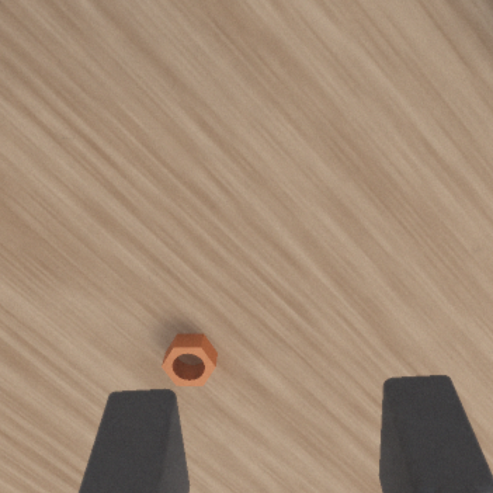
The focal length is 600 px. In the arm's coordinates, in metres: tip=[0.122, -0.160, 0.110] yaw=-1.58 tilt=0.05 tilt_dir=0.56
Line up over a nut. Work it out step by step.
Nut: at (186, 370)
Where the gripper would land: (279, 226)
Error right in the image ≈ -0.028 m
Error up in the image ≈ -0.041 m
Image right, in the arm's axes = (cos(yaw), sin(yaw)) = (cos(-1.58), sin(-1.58)) = (-0.009, -1.000)
Image up, in the arm's axes = (-sin(yaw), cos(yaw)) = (1.000, -0.009)
Move = error right · image right + error up · image up = -0.028 · (-0.009, -1.000) + (-0.041) · (1.000, -0.009) = (-0.041, 0.028) m
Goal = tip + move = (0.122, -0.160) + (-0.041, 0.028) = (0.081, -0.132) m
Distance to move = √((-0.041)² + 0.028²) = 0.050 m
Already lined up (within 0.02 m)? 0.050 ≥ 0.02, so no
